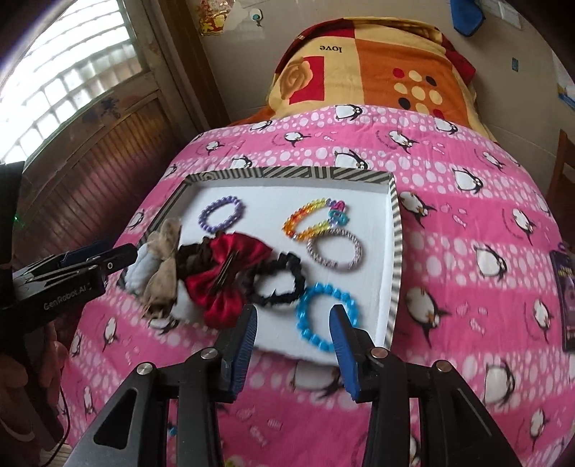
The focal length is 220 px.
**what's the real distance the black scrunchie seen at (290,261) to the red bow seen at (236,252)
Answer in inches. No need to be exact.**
Approximately 2 inches.

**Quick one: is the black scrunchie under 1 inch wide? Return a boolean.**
False

